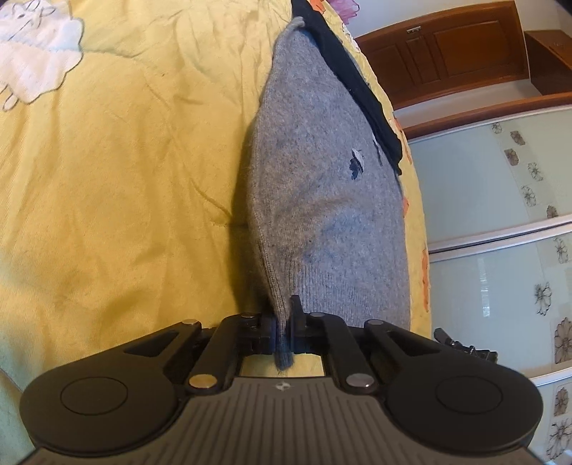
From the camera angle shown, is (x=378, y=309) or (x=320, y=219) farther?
(x=378, y=309)

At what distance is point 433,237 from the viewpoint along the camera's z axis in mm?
1148

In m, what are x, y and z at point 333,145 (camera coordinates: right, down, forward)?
(0.058, -0.100, 0.274)

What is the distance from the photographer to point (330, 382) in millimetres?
60

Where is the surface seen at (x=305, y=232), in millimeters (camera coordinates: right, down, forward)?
(18, -4, 184)

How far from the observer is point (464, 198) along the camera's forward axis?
1.11 metres

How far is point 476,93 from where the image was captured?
185.3 cm

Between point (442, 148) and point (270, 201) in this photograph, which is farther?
point (442, 148)

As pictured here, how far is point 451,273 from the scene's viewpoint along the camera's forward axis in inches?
39.91

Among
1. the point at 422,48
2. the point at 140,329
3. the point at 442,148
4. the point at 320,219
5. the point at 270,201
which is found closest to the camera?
the point at 140,329

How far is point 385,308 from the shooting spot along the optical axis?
0.32 m

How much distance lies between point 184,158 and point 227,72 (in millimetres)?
83

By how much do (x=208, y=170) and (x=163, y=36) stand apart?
0.303 feet

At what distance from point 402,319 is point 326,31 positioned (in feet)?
1.68

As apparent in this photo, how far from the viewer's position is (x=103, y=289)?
3.31 inches

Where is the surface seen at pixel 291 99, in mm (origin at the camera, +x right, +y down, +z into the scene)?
(10, -123, 215)

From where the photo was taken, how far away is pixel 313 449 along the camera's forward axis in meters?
0.04

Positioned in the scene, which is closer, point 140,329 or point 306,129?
point 140,329

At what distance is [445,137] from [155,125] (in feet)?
5.58

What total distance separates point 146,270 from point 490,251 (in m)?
1.29

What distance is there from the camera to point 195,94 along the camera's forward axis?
0.13 metres

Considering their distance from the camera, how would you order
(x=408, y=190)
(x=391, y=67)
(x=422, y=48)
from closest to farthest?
(x=408, y=190) → (x=422, y=48) → (x=391, y=67)

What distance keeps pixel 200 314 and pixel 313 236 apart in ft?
0.34
